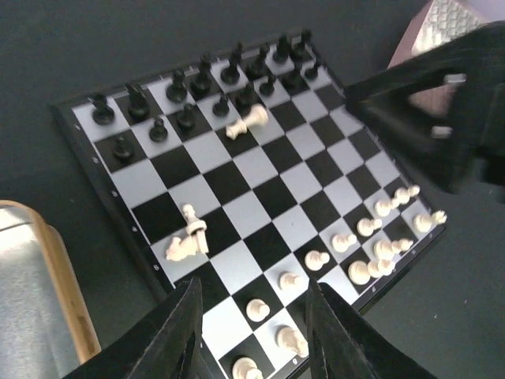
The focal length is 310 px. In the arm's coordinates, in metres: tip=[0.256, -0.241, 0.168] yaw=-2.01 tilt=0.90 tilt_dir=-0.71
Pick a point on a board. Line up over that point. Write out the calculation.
Board: at (274, 191)
Where the gripper would land: (192, 311)
Offset right in the image ≈ 0.063 m
Offset up in the image ≈ 0.101 m
Image right, in the arm's axes = (cos(yaw), sin(yaw)) = (cos(-2.01), sin(-2.01)) = (-0.425, -0.905)
Image up, in the arm's axes = (-sin(yaw), cos(yaw)) = (0.905, -0.425)
Move = offset right × image right + offset up × image up = 0.063 × (-0.425, -0.905) + 0.101 × (0.905, -0.425) = (0.065, -0.100) m
New position = tip + move = (0.256, -0.241) + (0.065, -0.100) = (0.321, -0.341) m
Distance to move = √(0.065² + (-0.100)²) = 0.119 m
Lined up before the move (within 0.02 m)? 0.119 ≥ 0.02, so no
